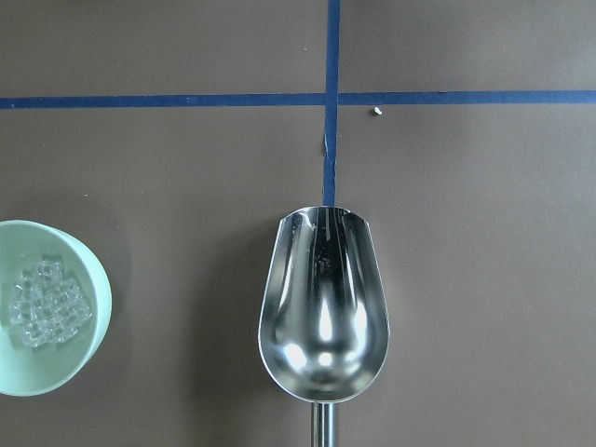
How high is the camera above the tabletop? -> about 36.3 centimeters
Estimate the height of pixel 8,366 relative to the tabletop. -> about 2.4 centimeters
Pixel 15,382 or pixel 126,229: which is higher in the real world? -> pixel 15,382
